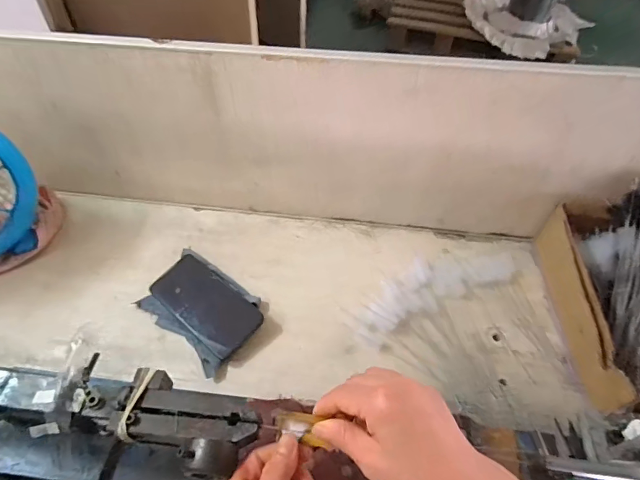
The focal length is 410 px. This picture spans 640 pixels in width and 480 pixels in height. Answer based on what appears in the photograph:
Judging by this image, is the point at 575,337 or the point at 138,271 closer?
the point at 575,337

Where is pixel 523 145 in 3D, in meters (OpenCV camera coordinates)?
(0.279, -0.130, 0.563)

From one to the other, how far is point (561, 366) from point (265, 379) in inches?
14.88

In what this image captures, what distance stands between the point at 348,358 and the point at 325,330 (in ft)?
0.154

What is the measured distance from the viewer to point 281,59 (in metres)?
0.492

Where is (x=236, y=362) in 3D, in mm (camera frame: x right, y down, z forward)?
(-107, 157, 526)

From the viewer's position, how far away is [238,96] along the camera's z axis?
53.1 cm

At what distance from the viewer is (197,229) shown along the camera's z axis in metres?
0.667

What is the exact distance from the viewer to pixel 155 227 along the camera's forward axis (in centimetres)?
66.2

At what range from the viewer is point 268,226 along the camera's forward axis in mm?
669

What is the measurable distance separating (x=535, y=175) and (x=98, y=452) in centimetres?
64.7

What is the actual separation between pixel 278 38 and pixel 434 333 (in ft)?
7.150

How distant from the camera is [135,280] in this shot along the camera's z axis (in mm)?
591

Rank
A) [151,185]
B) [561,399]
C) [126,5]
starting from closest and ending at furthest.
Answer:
[561,399], [151,185], [126,5]

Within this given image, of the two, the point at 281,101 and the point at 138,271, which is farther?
the point at 138,271

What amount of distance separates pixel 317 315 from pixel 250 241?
0.561ft

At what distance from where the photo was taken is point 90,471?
0.405 meters

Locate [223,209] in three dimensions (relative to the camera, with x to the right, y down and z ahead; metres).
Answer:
(-0.165, -0.052, 0.698)

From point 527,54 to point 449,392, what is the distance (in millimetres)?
2468

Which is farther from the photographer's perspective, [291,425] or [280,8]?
[280,8]

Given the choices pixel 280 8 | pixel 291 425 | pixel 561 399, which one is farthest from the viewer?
pixel 280 8

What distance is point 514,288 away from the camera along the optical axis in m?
0.611

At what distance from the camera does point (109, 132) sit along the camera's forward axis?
2.021 ft
